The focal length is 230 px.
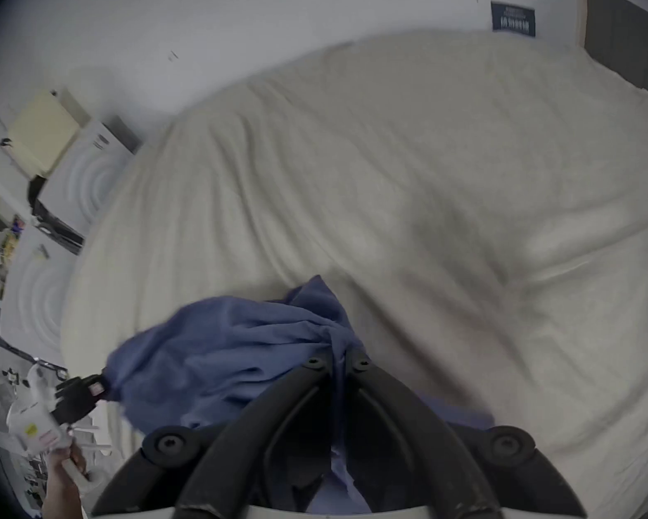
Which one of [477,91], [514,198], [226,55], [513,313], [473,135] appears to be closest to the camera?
[513,313]

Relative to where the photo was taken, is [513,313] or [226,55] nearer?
[513,313]

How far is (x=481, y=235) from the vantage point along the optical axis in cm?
16.8

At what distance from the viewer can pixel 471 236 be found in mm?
171

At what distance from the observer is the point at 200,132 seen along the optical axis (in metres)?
0.517

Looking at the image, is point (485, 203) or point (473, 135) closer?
point (485, 203)

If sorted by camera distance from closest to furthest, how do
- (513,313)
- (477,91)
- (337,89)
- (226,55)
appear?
(513,313)
(477,91)
(337,89)
(226,55)

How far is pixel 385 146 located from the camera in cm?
24.6

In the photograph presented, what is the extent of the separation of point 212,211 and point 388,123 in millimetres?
271

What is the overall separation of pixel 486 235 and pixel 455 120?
16.7cm

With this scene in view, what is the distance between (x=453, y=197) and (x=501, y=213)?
47 mm

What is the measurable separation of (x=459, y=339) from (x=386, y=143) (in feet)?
0.726

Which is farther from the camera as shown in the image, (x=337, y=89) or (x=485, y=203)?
(x=337, y=89)

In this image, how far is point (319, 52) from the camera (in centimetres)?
54.8

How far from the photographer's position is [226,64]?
64.8cm

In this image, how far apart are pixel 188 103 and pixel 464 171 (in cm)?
117.1

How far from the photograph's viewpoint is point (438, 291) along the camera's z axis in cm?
16.7

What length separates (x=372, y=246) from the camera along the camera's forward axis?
0.665ft

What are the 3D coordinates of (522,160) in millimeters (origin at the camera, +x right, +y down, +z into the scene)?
(209, -103, 174)

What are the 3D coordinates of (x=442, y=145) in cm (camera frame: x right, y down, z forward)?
(13.0, -12.7, 21.8)

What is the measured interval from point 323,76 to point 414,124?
308 millimetres

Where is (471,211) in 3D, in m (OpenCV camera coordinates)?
(0.131, -0.041, 0.179)

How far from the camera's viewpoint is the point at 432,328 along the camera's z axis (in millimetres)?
159
